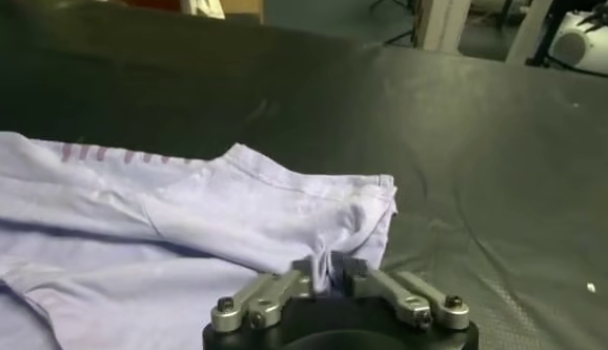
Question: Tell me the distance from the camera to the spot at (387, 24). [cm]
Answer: 280.5 cm

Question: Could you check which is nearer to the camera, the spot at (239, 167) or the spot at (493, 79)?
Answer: the spot at (239, 167)

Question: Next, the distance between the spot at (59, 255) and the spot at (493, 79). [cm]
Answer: 51.7 cm

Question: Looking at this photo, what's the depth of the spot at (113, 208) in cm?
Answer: 26.4 cm

